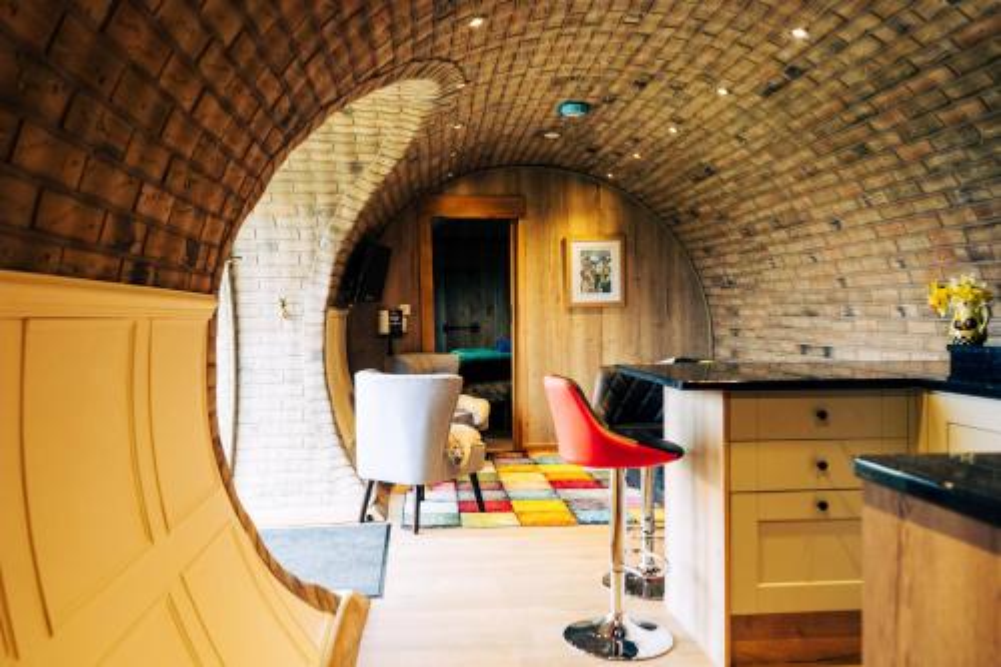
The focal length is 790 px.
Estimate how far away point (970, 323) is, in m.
2.988
